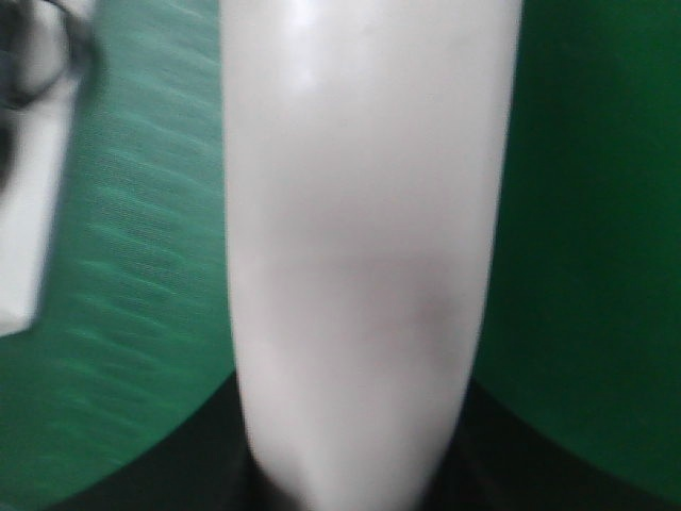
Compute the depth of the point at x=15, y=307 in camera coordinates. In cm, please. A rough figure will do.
28 cm
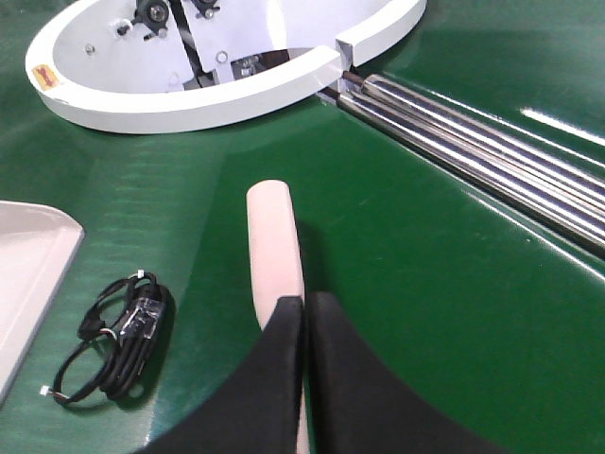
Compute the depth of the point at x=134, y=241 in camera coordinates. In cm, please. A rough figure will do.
46 cm
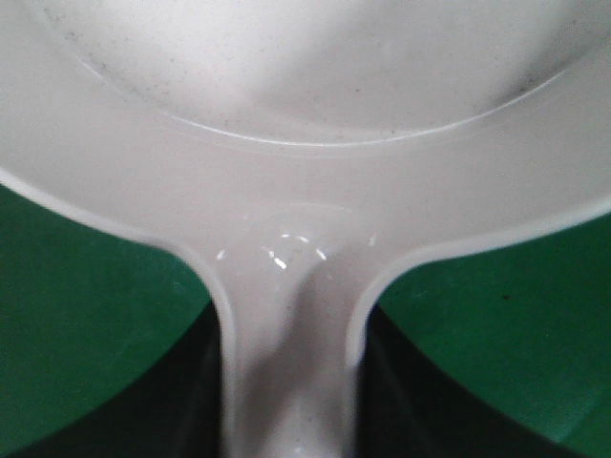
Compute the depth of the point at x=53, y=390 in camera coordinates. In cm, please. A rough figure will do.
22 cm
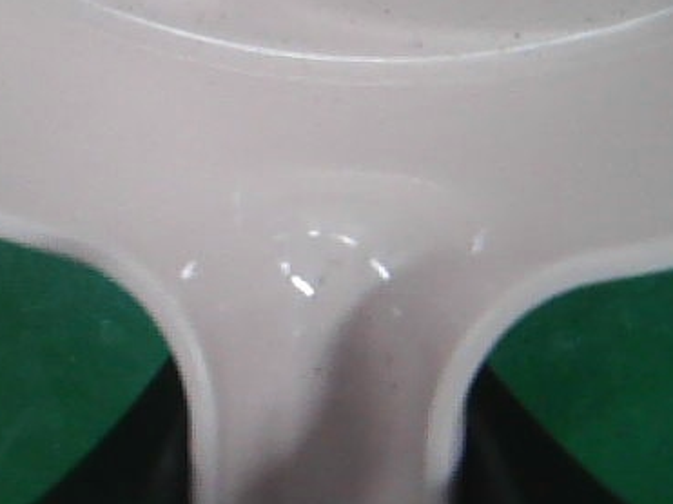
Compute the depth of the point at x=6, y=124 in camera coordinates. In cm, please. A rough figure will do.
12 cm
